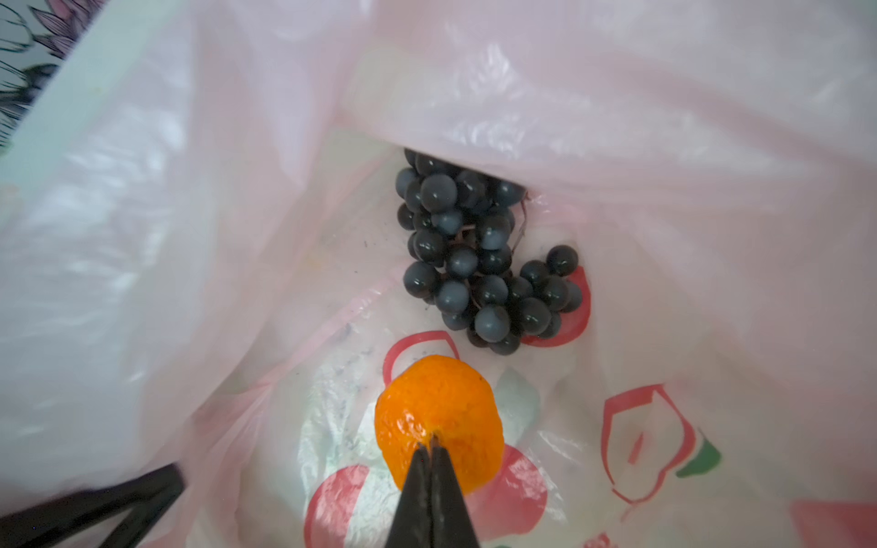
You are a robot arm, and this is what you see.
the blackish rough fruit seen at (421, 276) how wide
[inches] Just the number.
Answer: 0.7
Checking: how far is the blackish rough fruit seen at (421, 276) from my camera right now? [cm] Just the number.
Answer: 15.3
